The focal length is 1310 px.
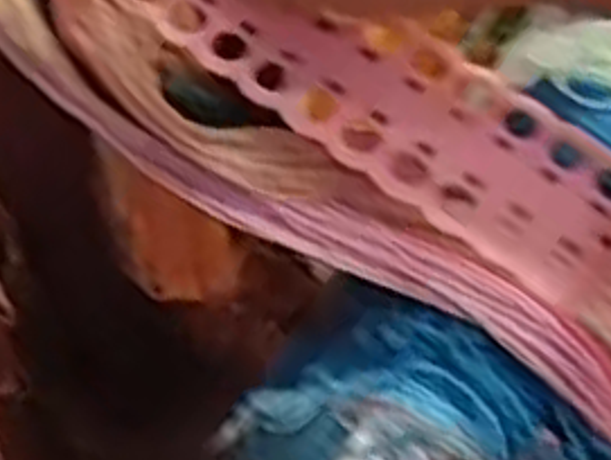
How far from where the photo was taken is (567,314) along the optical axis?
1.158 ft

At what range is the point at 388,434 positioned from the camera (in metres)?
0.315

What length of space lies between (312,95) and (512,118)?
0.195ft

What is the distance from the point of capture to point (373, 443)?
12.14 inches

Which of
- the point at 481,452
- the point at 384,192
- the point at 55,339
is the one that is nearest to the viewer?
the point at 481,452

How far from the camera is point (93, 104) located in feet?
1.180

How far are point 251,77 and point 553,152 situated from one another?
0.089 meters

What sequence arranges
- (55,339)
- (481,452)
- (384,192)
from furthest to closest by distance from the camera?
(55,339) > (384,192) > (481,452)

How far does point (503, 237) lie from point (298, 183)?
0.057 meters

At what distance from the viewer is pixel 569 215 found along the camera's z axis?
37.0 centimetres

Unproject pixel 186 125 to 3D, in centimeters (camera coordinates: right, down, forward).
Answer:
(-3.2, -2.8, 35.4)

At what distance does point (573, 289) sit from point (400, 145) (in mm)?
61

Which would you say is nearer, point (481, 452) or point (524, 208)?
point (481, 452)

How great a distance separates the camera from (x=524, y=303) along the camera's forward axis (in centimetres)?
34.7

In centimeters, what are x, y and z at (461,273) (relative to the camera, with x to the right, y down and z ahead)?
(4.0, 1.1, 34.9)

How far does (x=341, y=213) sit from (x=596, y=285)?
0.071 metres

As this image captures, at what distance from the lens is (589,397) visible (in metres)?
0.344

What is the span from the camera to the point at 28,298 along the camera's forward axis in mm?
421

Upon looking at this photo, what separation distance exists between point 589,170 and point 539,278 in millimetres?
43

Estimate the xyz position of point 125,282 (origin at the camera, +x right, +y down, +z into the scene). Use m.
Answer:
(-0.062, 0.018, 0.447)

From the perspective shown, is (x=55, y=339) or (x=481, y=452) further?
(x=55, y=339)

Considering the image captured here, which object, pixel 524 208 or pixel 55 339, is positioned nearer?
pixel 524 208

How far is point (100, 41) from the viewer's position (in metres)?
0.350
